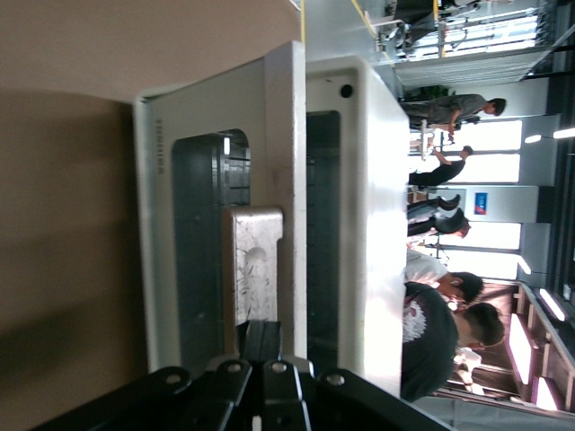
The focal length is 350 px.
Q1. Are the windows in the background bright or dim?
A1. Bright

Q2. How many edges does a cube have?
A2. Twelve edges

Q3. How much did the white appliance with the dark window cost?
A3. The photo doesn't show a price, so I can't tell.

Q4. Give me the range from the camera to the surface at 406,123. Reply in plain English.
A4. Its depth is about 0.325 m.

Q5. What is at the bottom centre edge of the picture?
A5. It is the black gripper, with visible screws on it.

